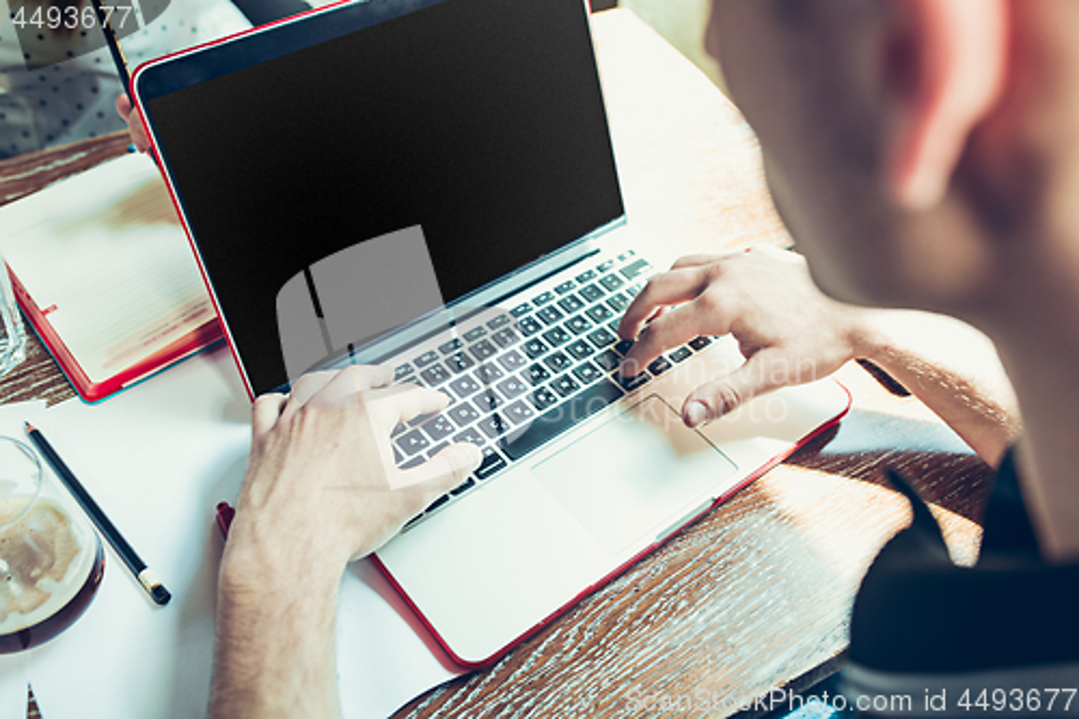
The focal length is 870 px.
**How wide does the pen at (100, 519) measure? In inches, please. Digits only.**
0.3

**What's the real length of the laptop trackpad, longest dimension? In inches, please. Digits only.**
4.6

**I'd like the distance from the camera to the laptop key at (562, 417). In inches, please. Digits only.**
23.3

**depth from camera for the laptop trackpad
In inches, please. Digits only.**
22.2

